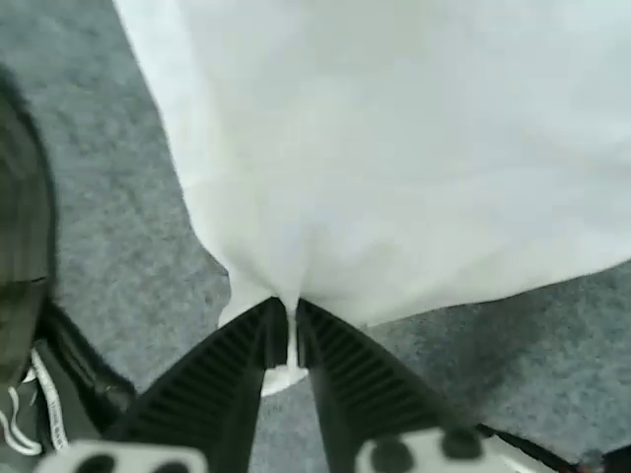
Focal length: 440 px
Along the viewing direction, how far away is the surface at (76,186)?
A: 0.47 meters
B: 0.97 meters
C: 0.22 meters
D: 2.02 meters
C
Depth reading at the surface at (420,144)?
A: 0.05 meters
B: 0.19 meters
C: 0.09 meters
B
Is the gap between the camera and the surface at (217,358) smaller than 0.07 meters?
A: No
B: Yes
A
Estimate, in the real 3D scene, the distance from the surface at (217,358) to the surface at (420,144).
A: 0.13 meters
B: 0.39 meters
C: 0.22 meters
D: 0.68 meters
A
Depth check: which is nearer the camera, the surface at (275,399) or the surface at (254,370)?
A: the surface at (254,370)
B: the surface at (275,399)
A
